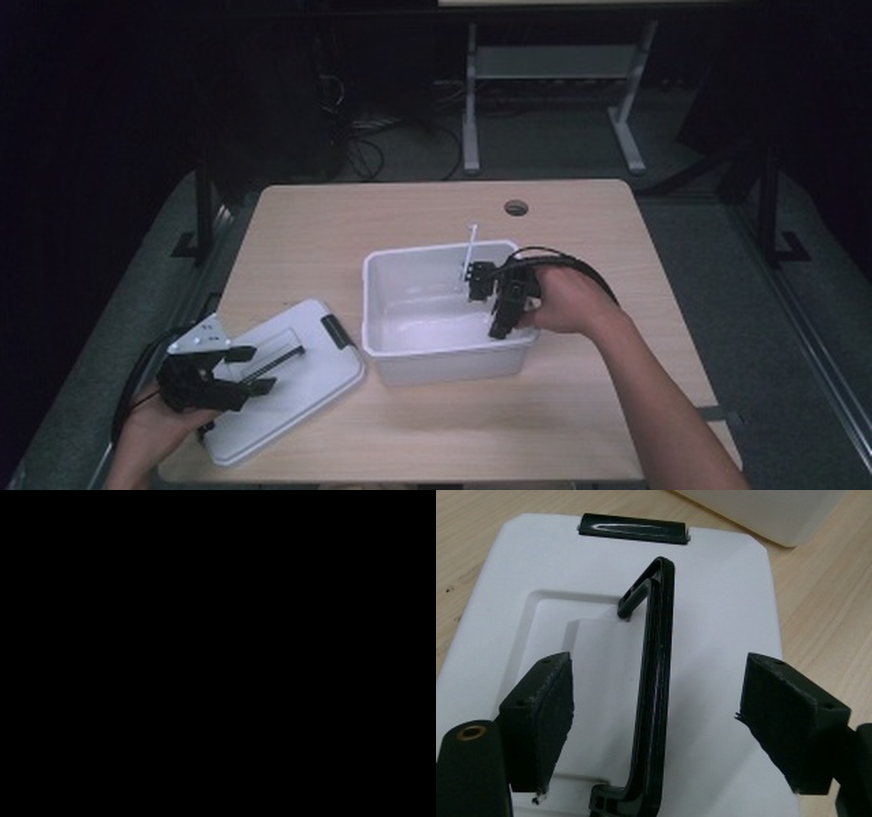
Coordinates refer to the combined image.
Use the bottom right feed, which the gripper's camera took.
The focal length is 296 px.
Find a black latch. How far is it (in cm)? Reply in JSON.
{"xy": [634, 525], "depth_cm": 18.7}
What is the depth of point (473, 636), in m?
0.16
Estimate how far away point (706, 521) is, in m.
0.23
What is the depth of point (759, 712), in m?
0.09
